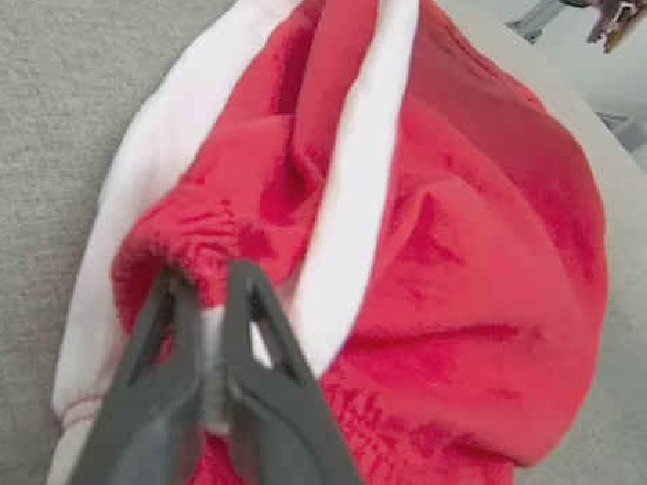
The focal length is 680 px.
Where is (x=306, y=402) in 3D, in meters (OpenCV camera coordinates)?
(-0.002, 0.019, 0.080)

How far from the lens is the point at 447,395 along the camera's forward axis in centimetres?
16.9

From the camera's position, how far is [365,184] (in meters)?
0.159

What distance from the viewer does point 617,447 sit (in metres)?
0.280

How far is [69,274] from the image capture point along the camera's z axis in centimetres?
14.9

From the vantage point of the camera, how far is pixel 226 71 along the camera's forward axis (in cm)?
21.6

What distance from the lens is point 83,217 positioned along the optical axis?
161mm

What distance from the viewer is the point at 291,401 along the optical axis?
3.14 inches

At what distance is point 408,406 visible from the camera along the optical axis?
155 millimetres

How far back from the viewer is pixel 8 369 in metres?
0.126
